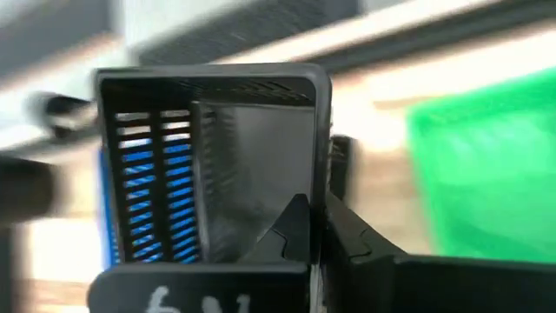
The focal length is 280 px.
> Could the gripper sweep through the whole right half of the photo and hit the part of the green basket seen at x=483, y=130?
Yes
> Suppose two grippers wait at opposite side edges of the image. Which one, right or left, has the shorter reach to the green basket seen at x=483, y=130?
Right
